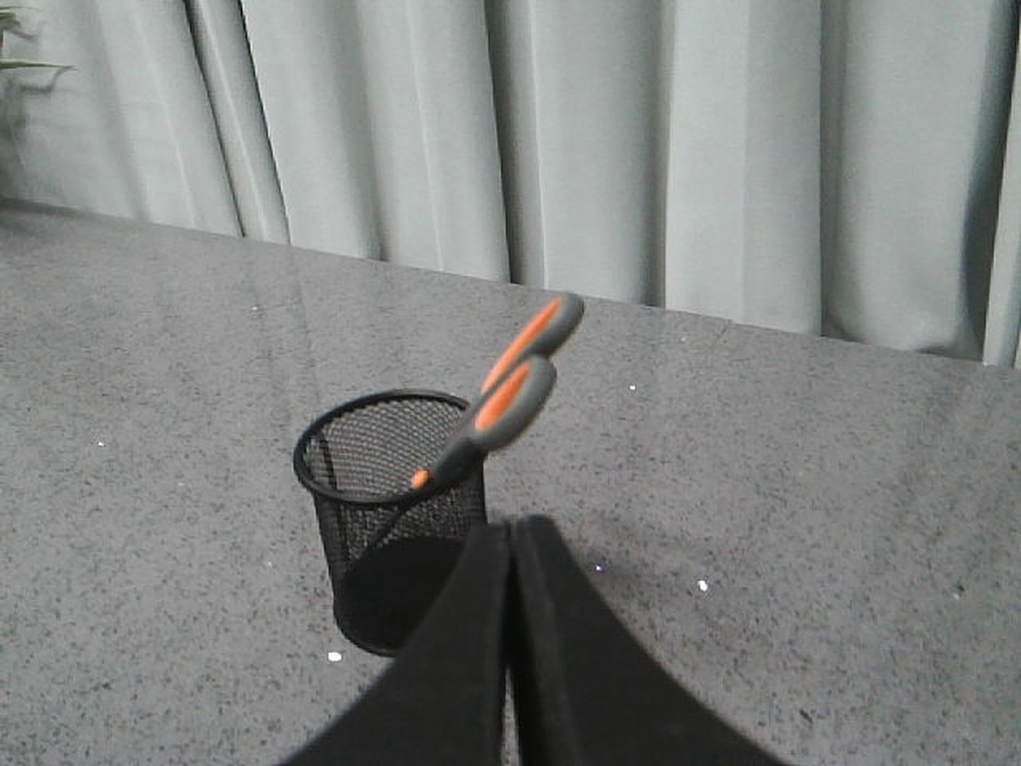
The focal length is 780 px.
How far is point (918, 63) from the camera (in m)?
0.540
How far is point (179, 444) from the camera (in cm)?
53.5
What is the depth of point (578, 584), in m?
0.091
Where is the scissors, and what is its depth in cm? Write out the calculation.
Pixel: (519, 383)
Opposite edges: (446, 484), (581, 298)
Size in pixels = sqrt((581 - 446)^2 + (484 - 298)^2) = 230 px
Physical size: about 9.6 cm
Distance = focal length * physical size / size in pixels = 780 * 9.6 / 230 = 32.6 cm
